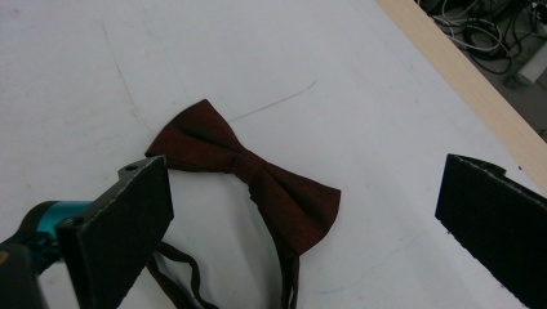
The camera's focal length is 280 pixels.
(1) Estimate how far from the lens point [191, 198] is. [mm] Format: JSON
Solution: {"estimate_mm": 172}
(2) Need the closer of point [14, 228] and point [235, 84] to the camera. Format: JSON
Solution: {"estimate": "point [14, 228]"}
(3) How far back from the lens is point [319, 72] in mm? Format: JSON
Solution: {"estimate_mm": 227}
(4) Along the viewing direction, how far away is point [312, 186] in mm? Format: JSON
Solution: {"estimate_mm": 175}
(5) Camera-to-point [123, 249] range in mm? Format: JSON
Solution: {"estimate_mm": 66}
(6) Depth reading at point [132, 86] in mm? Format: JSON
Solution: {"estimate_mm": 199}
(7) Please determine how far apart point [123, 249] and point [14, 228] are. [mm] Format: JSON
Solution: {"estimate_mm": 137}
